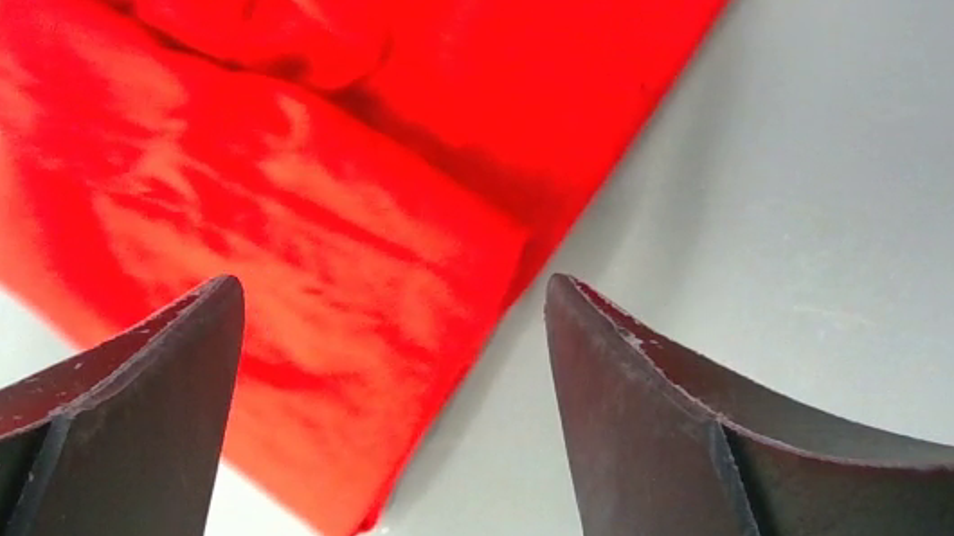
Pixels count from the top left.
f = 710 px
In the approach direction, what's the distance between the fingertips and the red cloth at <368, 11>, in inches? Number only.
4
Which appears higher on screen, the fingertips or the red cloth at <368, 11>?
the red cloth at <368, 11>
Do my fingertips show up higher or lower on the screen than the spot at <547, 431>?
higher
